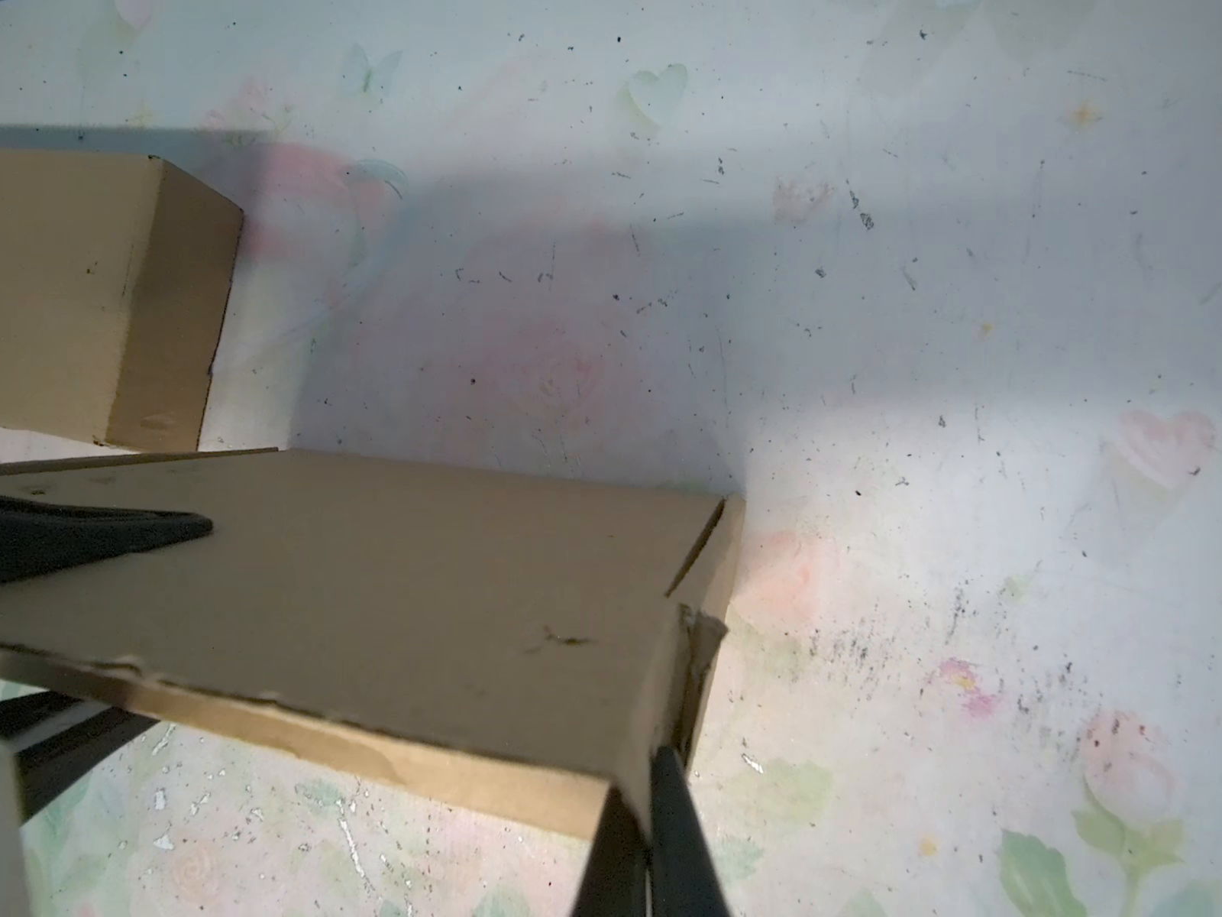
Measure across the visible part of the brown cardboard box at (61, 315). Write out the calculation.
True span ≈ 16.0 cm
Edges: (55, 434), (70, 152)
Span in pixels = sqrt((70 - 55)^2 + (434 - 152)^2) = 282 px
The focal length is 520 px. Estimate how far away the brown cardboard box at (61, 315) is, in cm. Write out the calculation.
Depth = focal length * true span / span in pixels = 520 * 16.0 / 282 = 29.5 cm
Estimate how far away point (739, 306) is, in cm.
27.3
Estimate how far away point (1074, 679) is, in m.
0.23
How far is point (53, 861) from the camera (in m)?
0.35
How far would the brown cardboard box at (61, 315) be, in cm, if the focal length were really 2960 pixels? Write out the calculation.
Depth = focal length * true span / span in pixels = 2960 * 16.0 / 282 = 167.9 cm
